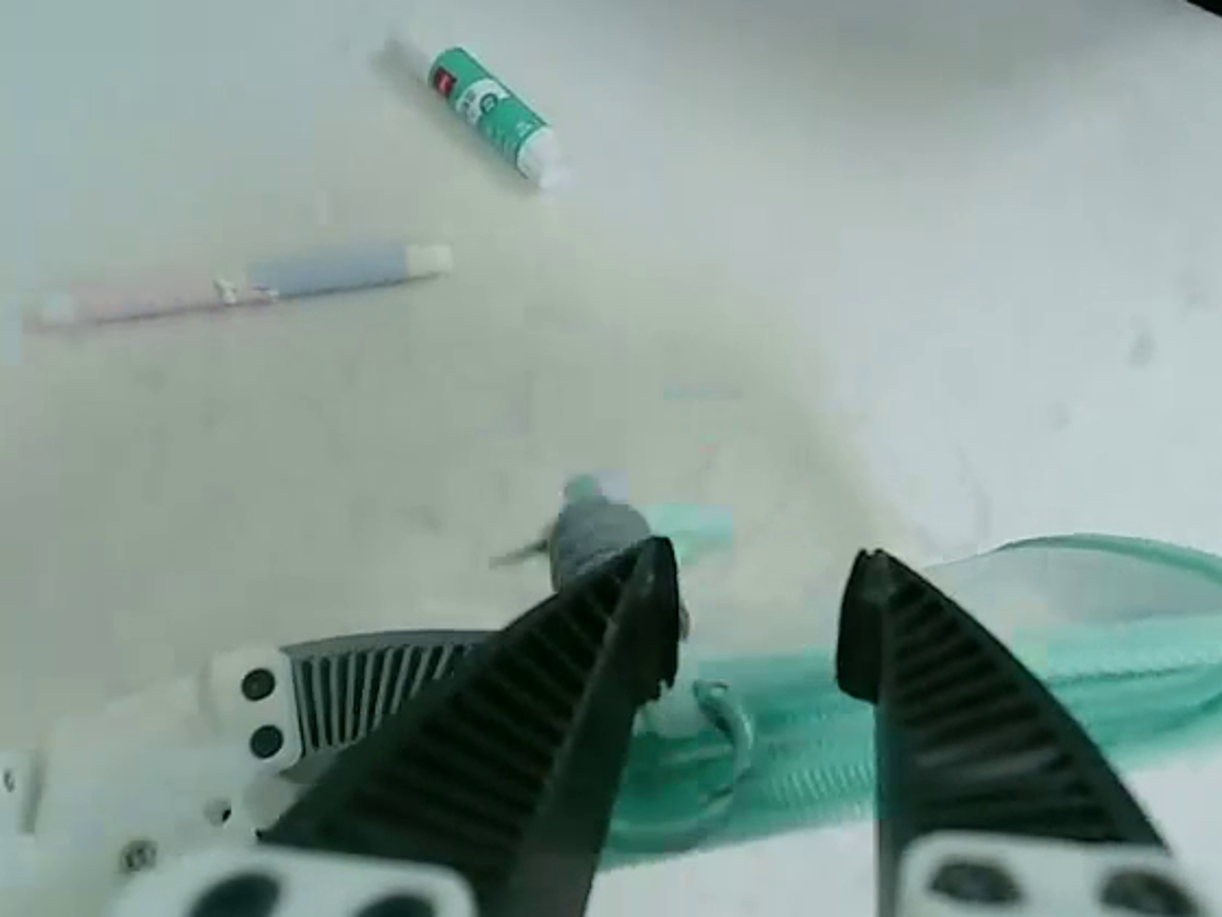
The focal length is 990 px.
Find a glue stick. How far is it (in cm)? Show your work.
Position in the image: (483, 114)
Edge pixels: (408, 33), (562, 174)
Size in the image = √((562 − 408)² + (174 − 33)²) = 209 px
Actual size ≈ 8.3 cm
Depth = focal length × actual size / size in the image = 990 × 8.3 / 209 = 39.3 cm
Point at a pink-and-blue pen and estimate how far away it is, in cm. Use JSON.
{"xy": [241, 287], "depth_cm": 34.2}
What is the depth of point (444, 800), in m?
0.090
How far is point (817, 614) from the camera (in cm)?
33.9
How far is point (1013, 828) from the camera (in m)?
0.083
